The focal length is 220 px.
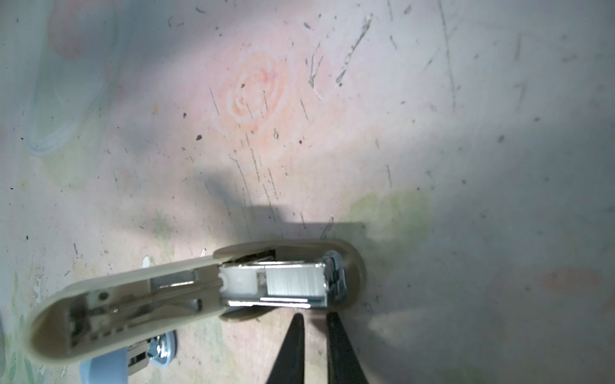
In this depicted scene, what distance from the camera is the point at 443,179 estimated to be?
0.079 meters

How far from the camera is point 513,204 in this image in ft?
0.230

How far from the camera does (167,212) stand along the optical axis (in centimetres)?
15.0

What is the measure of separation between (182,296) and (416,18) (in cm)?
13.7

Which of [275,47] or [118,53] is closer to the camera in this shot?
[275,47]

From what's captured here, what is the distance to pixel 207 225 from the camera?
0.132 m

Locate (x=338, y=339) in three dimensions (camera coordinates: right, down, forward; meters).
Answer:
(0.009, 0.046, 0.077)

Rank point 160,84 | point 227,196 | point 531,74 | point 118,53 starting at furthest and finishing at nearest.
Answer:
point 118,53, point 160,84, point 227,196, point 531,74

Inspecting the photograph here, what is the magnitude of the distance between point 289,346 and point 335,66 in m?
0.106

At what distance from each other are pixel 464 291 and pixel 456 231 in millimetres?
20

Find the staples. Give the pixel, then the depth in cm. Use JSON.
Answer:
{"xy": [295, 281], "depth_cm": 8.5}

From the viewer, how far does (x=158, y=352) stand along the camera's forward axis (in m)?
0.144

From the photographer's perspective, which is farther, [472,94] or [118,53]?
[118,53]

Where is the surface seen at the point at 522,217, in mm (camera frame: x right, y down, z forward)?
(67, 5, 69)

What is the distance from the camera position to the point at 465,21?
0.076m

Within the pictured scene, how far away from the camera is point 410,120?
8.3 centimetres

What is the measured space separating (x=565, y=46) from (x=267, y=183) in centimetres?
11.5

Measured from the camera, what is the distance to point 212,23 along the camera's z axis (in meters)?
0.129
